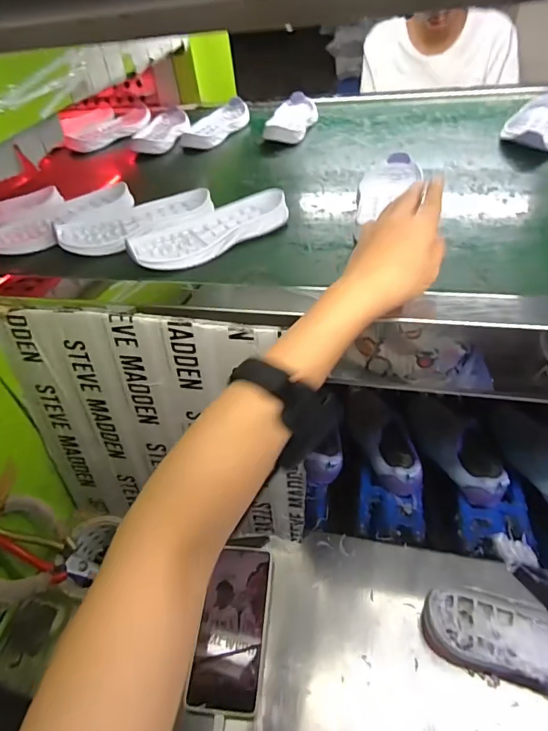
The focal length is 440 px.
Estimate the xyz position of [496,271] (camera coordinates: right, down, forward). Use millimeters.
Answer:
(216, -92, 428)

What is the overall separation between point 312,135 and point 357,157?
0.139 metres

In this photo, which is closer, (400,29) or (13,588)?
(13,588)

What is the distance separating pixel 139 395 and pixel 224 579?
257 millimetres

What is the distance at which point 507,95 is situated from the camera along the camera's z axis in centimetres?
80.7

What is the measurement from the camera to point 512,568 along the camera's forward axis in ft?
0.926

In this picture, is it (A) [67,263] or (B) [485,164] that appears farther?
(B) [485,164]

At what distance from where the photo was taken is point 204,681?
1.604 ft

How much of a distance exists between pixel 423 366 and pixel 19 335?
0.677 m

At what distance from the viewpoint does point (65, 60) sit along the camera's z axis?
0.561 meters

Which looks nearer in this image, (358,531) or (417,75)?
(358,531)

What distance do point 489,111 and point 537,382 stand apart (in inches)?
19.92

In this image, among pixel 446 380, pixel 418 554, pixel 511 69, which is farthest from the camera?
pixel 511 69

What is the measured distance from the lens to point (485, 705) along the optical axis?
18.17 inches

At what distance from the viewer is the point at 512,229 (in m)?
0.484

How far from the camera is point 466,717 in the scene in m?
0.458

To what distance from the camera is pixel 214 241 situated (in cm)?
50.7

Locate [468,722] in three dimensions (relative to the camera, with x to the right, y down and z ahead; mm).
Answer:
(192, 353, 455)

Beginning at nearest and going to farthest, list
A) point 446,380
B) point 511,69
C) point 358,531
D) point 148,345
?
point 148,345 → point 358,531 → point 446,380 → point 511,69

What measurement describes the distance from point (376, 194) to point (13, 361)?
1.573 feet

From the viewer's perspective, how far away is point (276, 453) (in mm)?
303

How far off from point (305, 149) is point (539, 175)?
1.141ft

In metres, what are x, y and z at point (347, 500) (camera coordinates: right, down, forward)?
(0.112, 0.205, 0.684)
